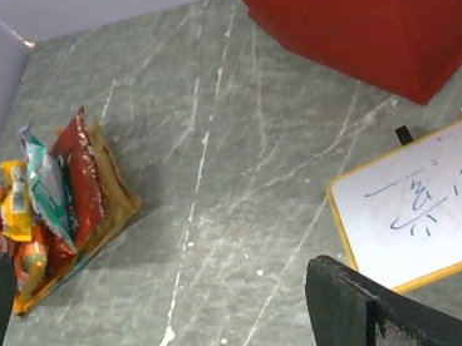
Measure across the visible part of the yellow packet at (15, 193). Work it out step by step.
Physical size ≈ 11.9 cm
Opposite edges: (15, 160), (17, 241)
Apparent size = √((17 − 15)² + (241 − 160)²) = 81 px
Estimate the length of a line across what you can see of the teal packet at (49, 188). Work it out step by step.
Physical size ≈ 5.0 cm
Opposite edges: (30, 192), (66, 186)
Apparent size = √((66 − 30)² + (192 − 186)²) = 36 px
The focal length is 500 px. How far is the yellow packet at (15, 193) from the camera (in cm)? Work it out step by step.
Distance = focal length × physical size ÷ apparent size = 500 × 11.9 ÷ 81 = 73.5 cm
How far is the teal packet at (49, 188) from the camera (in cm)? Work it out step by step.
Distance = focal length × physical size ÷ apparent size = 500 × 5.0 ÷ 36 = 69.4 cm
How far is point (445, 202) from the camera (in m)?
0.446
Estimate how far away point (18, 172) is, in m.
0.729
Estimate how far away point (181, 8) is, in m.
0.885
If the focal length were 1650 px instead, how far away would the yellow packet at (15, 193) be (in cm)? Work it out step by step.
Distance = focal length × physical size ÷ apparent size = 1650 × 11.9 ÷ 81 = 242.4 cm
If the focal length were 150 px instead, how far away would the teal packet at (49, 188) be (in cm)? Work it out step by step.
Distance = focal length × physical size ÷ apparent size = 150 × 5.0 ÷ 36 = 20.8 cm
